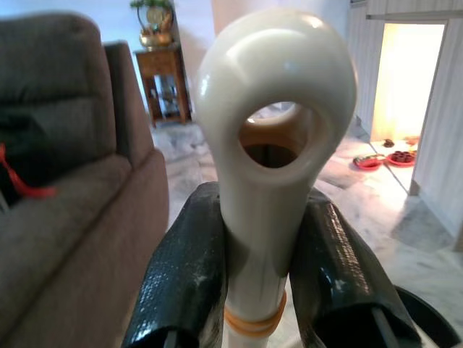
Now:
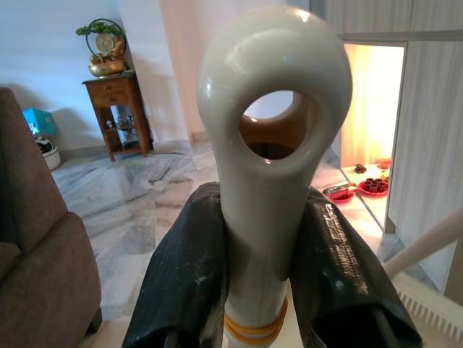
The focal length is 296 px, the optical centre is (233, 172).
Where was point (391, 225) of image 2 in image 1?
[415, 189]
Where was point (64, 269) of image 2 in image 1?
[155, 189]
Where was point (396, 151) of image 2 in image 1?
[427, 120]
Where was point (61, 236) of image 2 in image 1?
[153, 164]
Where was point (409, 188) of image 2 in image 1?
[436, 151]
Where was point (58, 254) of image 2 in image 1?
[152, 177]
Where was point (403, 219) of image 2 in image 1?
[427, 179]
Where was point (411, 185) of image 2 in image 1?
[438, 149]
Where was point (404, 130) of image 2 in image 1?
[437, 101]
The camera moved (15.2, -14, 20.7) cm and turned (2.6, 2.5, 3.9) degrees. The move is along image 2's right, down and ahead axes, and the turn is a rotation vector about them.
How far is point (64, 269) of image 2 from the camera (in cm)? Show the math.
Match in image 1: (155, 189)
Lens distortion: small
Corrected for the turn = (155, 189) rotated by (-2.6, -2.5, -3.9) degrees = (143, 209)
Disparity in x = 143 - 64 = 79 px
Pixels from centre = 143 - 233 = -90 px
Depth = (focal length * move right - pixels from centre * move ahead) / disparity = (296 * 15.2 - (-90) * 20.7) / 79 = (4499.2 - (-1863)) / 79 = 6362.2 / 79 = 80.5 cm
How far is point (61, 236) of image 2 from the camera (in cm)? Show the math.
Match in image 1: (153, 164)
Lens distortion: small
Corrected for the turn = (153, 164) rotated by (-2.6, -2.5, -3.9) degrees = (139, 183)
Disparity in x = 139 - 61 = 78 px
Pixels from centre = 139 - 233 = -94 px
Depth = (focal length * move right - pixels from centre * move ahead) / disparity = (296 * 15.2 - (-94) * 20.7) / 78 = (4499.2 - (-1945.8)) / 78 = 6445 / 78 = 82.6 cm
